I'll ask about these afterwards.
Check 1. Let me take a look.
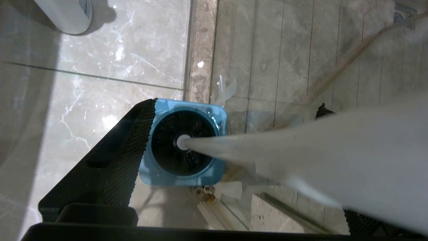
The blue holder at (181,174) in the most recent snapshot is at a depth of 10.2 inches.
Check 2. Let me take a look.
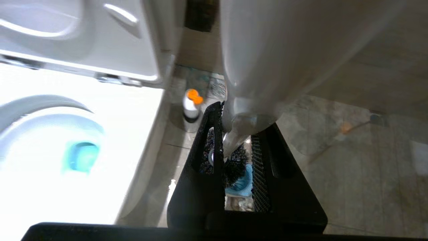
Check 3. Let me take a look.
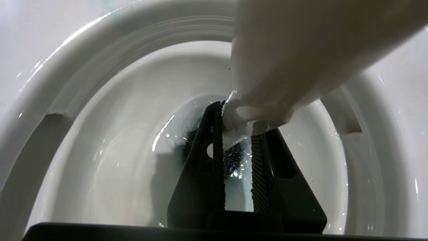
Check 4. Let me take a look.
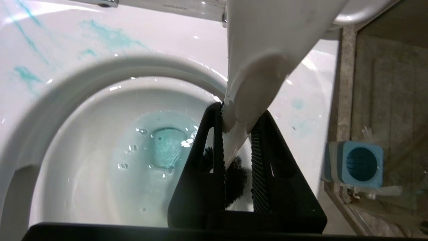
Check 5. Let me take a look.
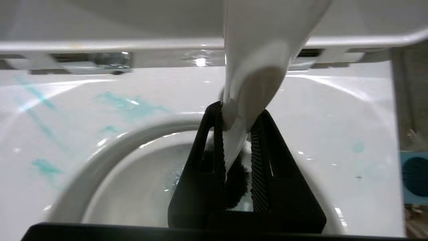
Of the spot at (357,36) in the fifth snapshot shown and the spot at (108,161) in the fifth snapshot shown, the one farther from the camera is the spot at (108,161) in the fifth snapshot shown.
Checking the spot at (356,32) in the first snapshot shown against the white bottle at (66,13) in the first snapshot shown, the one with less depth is the white bottle at (66,13) in the first snapshot shown.
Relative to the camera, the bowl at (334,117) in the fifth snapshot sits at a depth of 8.3 inches.
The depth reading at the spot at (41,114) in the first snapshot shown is 14.0 inches.
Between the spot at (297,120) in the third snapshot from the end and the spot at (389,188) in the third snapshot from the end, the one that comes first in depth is the spot at (389,188) in the third snapshot from the end.
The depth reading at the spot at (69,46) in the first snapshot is 14.5 inches.
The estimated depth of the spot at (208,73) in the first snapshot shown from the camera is 15.8 inches.
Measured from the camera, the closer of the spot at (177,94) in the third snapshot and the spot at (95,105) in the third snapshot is the spot at (95,105) in the third snapshot.
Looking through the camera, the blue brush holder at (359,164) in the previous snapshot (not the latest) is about 20.7 inches away.
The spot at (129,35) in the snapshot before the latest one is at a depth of 9.1 inches.
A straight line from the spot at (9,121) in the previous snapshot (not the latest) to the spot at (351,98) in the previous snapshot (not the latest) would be 30.4 inches long.
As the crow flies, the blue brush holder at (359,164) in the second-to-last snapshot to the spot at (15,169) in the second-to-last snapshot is 25.3 inches.
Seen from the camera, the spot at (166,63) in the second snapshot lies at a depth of 17.6 inches.
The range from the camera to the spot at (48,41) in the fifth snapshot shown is 6.6 inches.
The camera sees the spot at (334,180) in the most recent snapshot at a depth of 8.0 inches.
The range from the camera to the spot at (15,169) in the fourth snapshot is 8.9 inches.
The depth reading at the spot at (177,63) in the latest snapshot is 8.0 inches.
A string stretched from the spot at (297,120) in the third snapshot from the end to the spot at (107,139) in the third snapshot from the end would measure 8.6 inches.
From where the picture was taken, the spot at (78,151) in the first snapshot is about 14.7 inches away.
